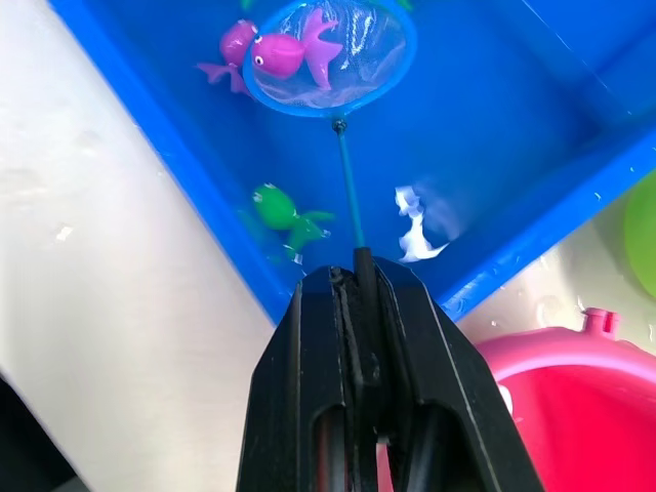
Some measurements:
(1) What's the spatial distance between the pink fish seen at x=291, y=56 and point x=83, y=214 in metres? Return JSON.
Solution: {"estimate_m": 0.151}
